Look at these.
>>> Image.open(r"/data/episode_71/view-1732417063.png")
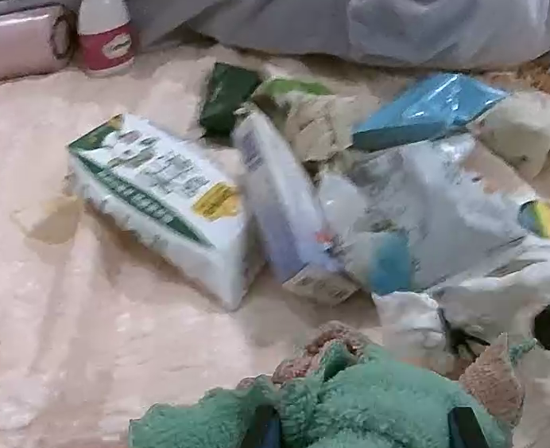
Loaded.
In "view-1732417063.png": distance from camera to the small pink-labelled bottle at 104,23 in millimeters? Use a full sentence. The small pink-labelled bottle at 104,23 sits 412 millimetres from the camera.
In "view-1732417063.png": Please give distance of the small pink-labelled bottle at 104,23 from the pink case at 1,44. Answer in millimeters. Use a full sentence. Going straight from the small pink-labelled bottle at 104,23 to the pink case at 1,44 covers 115 millimetres.
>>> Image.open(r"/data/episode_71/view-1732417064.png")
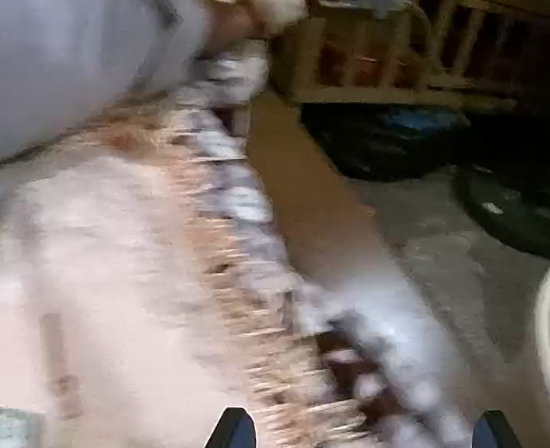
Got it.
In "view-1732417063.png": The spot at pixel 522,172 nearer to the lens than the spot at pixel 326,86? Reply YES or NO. YES
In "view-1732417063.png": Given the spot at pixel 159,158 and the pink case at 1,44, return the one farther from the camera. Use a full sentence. Of the spot at pixel 159,158 and the pink case at 1,44, the more distant from the viewpoint is the pink case at 1,44.
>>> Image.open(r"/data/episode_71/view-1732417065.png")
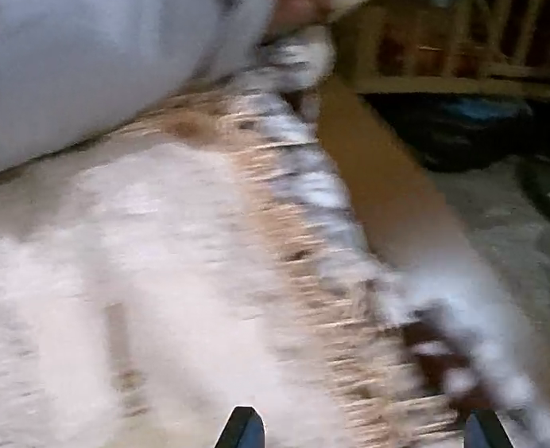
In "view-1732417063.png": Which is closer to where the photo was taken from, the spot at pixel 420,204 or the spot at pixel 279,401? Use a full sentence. Between the spot at pixel 279,401 and the spot at pixel 420,204, the nearer to the camera turns out to be the spot at pixel 279,401.
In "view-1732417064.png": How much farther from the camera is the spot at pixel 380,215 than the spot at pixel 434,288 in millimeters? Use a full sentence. Seen from the camera, the spot at pixel 380,215 lies further off than the spot at pixel 434,288 by about 143 millimetres.
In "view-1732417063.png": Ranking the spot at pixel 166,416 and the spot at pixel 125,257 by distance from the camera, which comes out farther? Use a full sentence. Of the spot at pixel 166,416 and the spot at pixel 125,257, the more distant from the viewpoint is the spot at pixel 125,257.
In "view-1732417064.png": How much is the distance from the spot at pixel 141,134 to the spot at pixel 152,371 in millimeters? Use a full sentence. As the crow flies, the spot at pixel 141,134 to the spot at pixel 152,371 is 172 millimetres.
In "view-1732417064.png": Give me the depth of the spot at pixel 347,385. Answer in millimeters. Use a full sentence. From where the picture was taken, the spot at pixel 347,385 is about 203 millimetres away.
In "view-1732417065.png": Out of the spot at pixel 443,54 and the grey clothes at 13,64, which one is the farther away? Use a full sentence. Of the two, the spot at pixel 443,54 and the grey clothes at 13,64, the farther is the spot at pixel 443,54.
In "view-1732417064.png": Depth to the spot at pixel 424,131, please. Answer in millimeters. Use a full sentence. The camera sees the spot at pixel 424,131 at a depth of 1072 millimetres.
